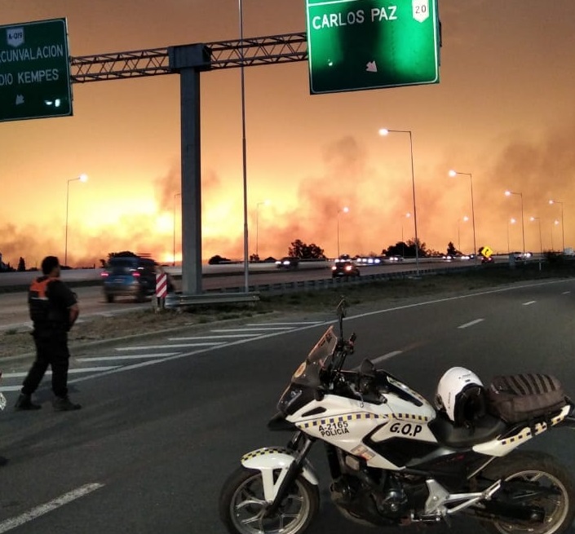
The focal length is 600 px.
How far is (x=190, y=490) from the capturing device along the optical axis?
4.78 metres

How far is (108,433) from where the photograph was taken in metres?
6.45

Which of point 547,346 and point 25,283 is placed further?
point 25,283

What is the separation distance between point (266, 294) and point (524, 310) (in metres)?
11.0

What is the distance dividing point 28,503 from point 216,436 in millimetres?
2048

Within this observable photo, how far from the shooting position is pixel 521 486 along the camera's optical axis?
3.65m

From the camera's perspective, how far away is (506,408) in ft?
11.8

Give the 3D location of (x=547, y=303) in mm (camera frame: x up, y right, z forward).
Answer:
(-1419, 10057, 23109)

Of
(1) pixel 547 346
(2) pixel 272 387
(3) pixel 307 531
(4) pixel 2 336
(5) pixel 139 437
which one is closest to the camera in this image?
(3) pixel 307 531

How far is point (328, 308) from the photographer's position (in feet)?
75.5

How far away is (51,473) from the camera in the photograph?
17.2 feet

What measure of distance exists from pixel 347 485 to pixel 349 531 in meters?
0.63

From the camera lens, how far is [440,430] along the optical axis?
361 cm

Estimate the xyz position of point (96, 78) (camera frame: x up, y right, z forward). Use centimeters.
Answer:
(581, -589, 1844)

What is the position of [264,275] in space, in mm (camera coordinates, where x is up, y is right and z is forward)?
(-793, -2221, 58156)

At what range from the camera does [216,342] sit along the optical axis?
13594mm

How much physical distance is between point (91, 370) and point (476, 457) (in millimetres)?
7974

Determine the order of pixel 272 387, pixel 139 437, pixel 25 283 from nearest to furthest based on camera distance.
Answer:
pixel 139 437 < pixel 272 387 < pixel 25 283

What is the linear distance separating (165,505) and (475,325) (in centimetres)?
1296

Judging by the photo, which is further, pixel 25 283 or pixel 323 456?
pixel 25 283

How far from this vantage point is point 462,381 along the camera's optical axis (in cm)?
366

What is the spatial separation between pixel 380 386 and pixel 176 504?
1.99 meters

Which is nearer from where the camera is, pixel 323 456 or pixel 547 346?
pixel 323 456
